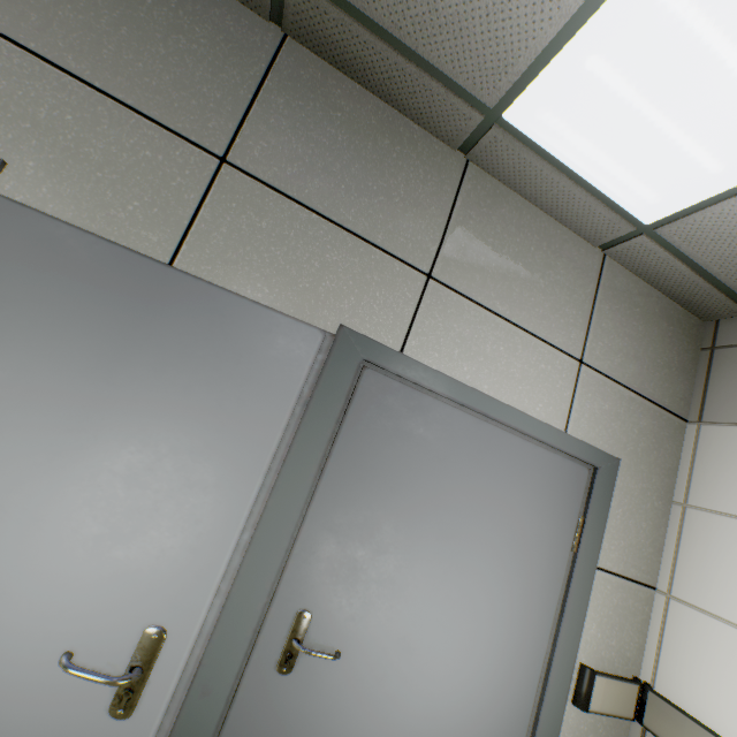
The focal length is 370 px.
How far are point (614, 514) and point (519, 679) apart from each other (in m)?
0.97

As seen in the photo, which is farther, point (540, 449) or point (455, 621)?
point (540, 449)

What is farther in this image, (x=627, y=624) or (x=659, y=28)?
(x=627, y=624)

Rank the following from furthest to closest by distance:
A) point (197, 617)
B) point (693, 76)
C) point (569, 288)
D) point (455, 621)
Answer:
point (569, 288), point (455, 621), point (693, 76), point (197, 617)

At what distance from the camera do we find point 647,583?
6.76 ft

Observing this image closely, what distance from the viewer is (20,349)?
1.07 metres

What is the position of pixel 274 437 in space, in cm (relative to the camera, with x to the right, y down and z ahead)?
(-29, 21, 116)

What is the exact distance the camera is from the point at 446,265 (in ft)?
5.92

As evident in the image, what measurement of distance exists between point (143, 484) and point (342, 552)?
81 centimetres

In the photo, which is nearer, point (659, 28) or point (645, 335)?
point (659, 28)

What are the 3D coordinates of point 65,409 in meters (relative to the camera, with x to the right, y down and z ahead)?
(-0.88, 0.12, 1.07)

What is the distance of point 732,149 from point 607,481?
157 cm

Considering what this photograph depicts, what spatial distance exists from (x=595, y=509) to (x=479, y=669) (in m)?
0.97

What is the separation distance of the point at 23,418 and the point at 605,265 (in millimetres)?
2726

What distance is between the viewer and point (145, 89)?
1424 millimetres

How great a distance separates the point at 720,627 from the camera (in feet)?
5.86

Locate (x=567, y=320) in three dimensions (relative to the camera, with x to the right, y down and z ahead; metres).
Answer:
(1.09, -0.26, 2.03)

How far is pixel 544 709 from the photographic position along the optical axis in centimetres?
174

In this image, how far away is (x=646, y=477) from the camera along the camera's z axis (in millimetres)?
2129

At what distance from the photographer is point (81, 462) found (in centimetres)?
105

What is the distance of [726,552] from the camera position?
6.16 ft

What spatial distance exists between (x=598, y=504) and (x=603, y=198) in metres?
1.58

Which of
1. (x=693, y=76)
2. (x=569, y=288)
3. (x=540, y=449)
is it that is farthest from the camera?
(x=569, y=288)
